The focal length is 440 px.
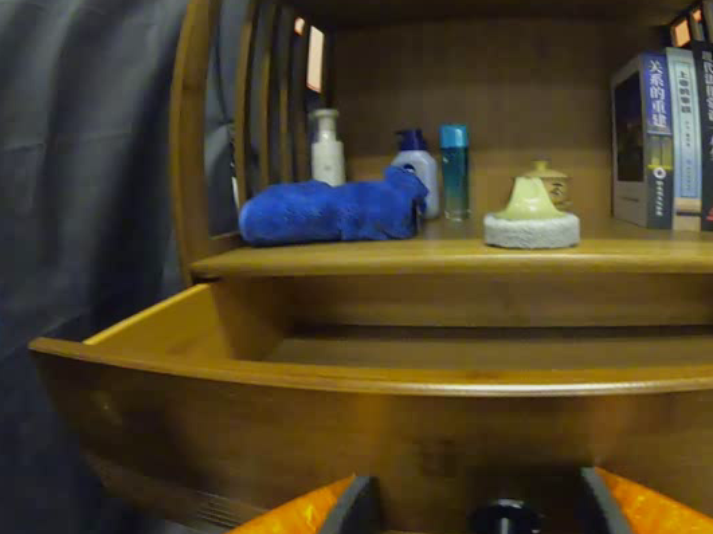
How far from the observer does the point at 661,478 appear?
0.112 metres

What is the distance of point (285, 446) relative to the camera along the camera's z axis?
157 millimetres

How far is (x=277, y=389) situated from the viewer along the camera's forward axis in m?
0.152

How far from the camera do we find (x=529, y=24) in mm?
566

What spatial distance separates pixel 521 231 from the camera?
0.316 metres

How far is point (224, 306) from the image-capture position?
16.17 inches

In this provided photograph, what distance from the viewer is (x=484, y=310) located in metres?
0.489

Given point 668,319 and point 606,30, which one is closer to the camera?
point 668,319

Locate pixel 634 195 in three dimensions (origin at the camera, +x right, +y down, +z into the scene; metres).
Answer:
(0.338, -0.114, 0.465)

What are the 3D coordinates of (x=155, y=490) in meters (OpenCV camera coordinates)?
(-0.124, 0.133, 0.198)

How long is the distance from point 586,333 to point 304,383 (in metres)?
0.399

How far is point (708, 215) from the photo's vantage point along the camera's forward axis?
38.7 cm

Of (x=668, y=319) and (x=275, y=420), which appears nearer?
(x=275, y=420)

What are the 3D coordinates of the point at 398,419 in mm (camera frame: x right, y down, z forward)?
(12, 58, 138)

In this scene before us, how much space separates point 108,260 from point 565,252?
3.118ft

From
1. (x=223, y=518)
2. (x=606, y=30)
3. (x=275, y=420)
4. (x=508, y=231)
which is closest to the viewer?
(x=275, y=420)

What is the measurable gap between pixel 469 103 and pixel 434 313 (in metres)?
0.382

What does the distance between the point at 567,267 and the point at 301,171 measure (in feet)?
1.388

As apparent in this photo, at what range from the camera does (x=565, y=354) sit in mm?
388

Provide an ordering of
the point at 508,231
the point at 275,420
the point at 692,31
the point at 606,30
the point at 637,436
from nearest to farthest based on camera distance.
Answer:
1. the point at 637,436
2. the point at 275,420
3. the point at 508,231
4. the point at 692,31
5. the point at 606,30

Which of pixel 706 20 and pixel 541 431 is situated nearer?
pixel 541 431

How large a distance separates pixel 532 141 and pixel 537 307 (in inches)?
12.52

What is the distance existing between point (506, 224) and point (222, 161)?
3.536 ft
